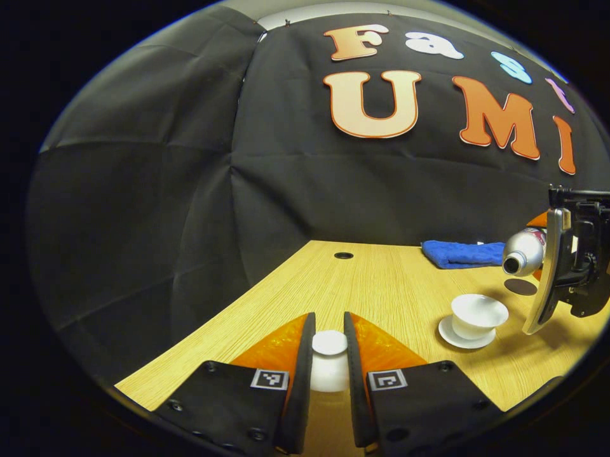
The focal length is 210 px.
Distance from the folded blue cloth @ <464, 252> to the point at <261, 323>? (Use 'null' if it's out of view.)
Answer:
about 551 mm
how far between the point at <418, 92> and the wooden table @ <363, 285>
(Use 'null' if it's out of view.)
Answer:
about 695 mm
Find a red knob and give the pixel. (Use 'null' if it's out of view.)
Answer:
null
